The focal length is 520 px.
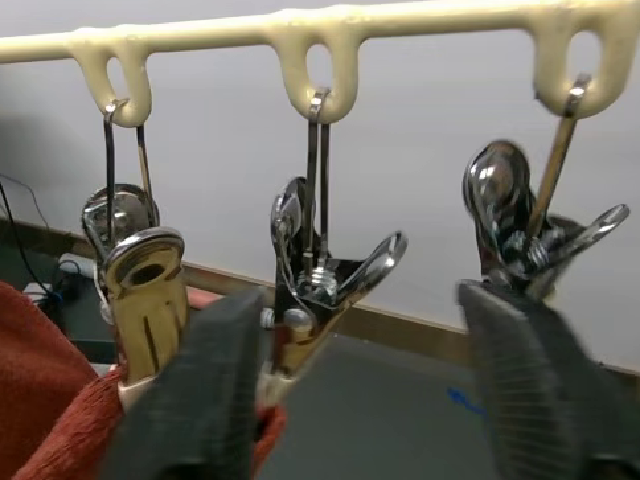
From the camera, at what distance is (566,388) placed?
6.7 centimetres

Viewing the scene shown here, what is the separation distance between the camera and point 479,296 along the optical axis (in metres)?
0.094

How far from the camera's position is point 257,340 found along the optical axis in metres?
0.082

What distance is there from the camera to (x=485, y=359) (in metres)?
0.088

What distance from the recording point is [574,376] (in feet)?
0.226

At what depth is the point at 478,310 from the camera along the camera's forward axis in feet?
0.307

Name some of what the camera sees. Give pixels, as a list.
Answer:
- empty metal clip [316,275]

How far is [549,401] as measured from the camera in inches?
2.63
